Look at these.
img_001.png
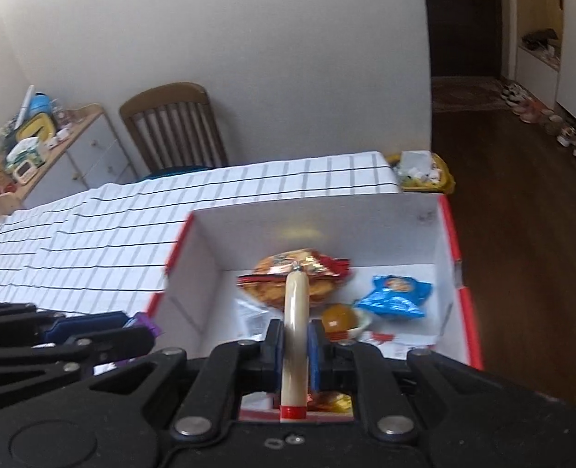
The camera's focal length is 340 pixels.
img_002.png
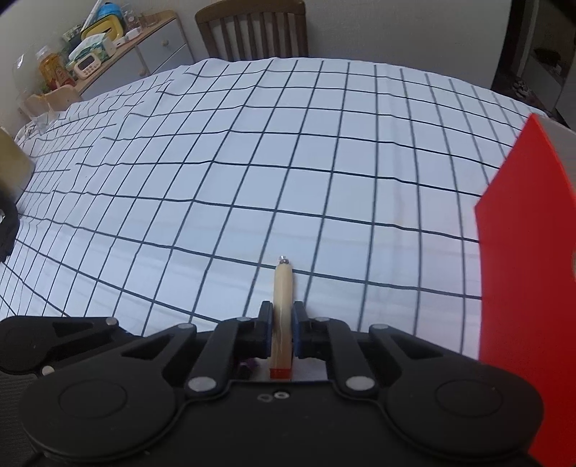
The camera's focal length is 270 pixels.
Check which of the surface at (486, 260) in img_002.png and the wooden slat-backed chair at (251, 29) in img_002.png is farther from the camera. wooden slat-backed chair at (251, 29) in img_002.png
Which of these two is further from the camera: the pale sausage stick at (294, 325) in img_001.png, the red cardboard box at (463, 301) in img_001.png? red cardboard box
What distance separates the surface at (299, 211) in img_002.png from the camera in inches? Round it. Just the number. 8
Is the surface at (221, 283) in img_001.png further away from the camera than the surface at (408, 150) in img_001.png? No.
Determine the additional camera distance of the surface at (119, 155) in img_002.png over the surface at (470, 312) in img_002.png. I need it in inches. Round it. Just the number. 6
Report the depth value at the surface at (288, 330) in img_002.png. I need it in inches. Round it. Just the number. 5
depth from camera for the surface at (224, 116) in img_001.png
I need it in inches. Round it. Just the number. 50
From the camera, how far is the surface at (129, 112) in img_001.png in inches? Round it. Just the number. 48
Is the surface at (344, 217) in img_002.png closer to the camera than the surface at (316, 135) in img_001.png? Yes.
